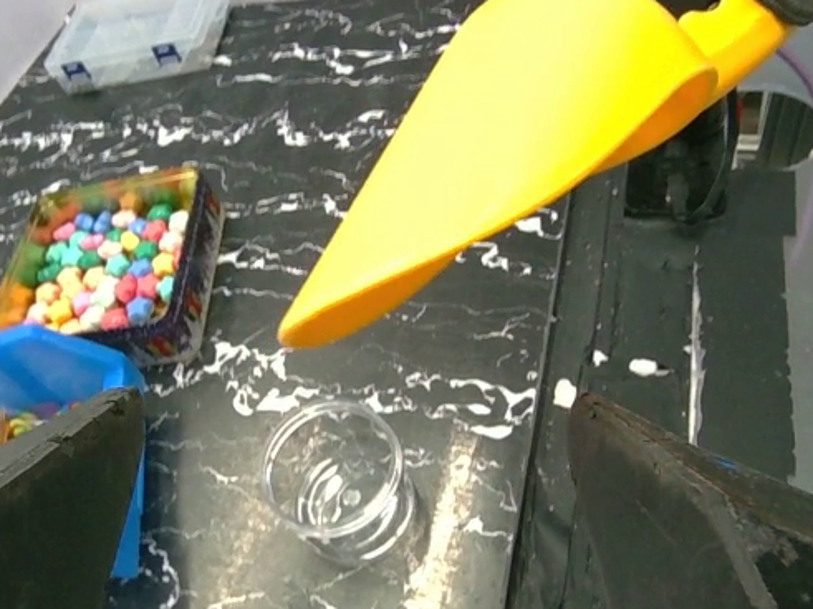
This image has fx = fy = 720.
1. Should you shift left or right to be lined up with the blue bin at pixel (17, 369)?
For the blue bin at pixel (17, 369), it's left.
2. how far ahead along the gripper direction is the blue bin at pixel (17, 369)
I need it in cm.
Approximately 20 centimeters.
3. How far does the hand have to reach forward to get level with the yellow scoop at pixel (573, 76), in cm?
3 centimeters or so.
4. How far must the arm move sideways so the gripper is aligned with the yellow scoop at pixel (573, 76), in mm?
Just about 40 millimeters to the right.
